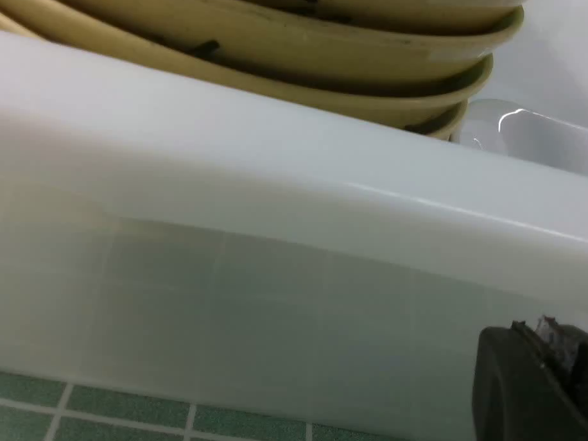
Q: camera to the spot at pixel 302,38 distance pls
In inches, please.
A: 5.8in
Q: Quick one: depth of the spot at pixel 133,362? In inches, please.
A: 8.2in
Q: Estimate depth: the spot at pixel 252,22. In inches, please.
A: 5.6in
